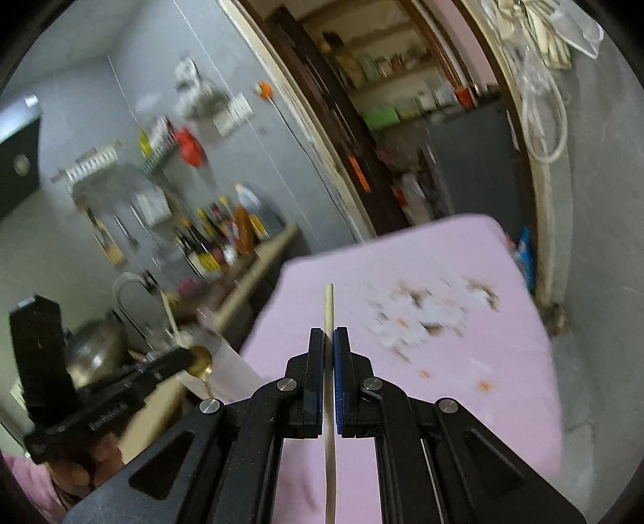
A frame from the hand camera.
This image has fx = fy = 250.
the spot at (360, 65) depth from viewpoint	55.9 in
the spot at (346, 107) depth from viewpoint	53.4 in
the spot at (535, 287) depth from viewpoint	34.0 in
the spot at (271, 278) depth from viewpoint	39.7 in
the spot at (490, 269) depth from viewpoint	11.9 in
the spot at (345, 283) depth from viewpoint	18.3 in
